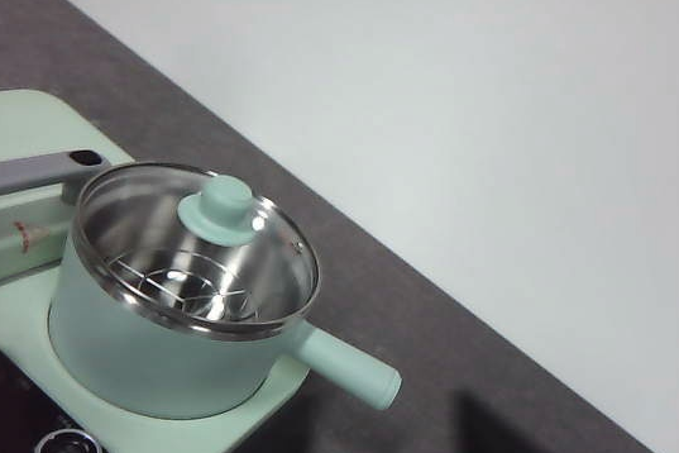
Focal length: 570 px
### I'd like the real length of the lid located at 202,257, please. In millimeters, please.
Approximately 152 millimeters.

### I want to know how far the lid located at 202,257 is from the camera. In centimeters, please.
Approximately 42.7 centimeters.

